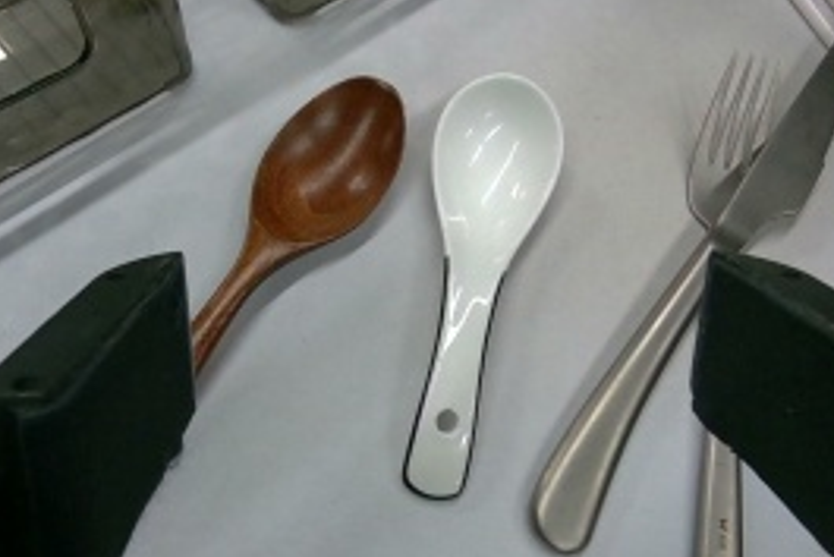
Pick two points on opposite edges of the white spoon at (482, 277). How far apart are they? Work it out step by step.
Real size ≈ 13.3 cm
Endpoints: (455, 496), (507, 78)
Size in pixels = √((507 - 455)² + (496 - 78)²) = 421 px
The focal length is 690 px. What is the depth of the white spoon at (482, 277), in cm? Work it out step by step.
Distance from the camera = focal length · real size / size in pixels = 690 · 13.3 / 421 = 21.8 cm
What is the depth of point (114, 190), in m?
0.225
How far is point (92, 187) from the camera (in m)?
0.225
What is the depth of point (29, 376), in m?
0.068
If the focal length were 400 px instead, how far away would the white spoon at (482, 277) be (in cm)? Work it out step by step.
Distance from the camera = focal length · real size / size in pixels = 400 · 13.3 / 421 = 12.6 cm
